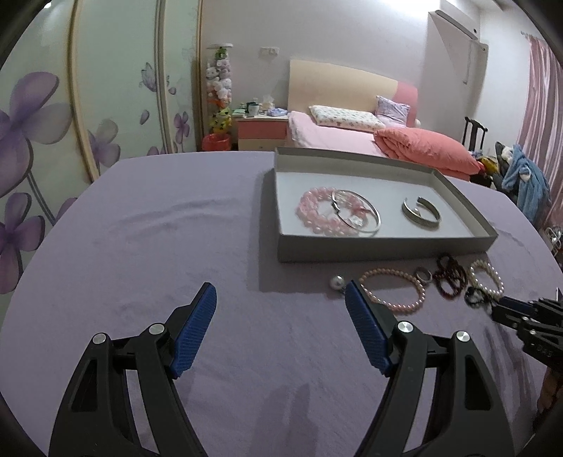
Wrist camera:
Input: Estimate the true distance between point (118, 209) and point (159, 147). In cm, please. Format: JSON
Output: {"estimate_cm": 124.4}
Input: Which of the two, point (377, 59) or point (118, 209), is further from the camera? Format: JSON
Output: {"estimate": "point (377, 59)"}
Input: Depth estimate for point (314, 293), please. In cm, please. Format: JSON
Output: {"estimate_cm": 17.5}
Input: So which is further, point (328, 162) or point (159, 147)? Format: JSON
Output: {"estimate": "point (159, 147)"}
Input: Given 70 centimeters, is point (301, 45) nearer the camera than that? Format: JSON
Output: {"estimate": false}
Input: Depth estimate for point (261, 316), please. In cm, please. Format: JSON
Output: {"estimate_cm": 15.6}
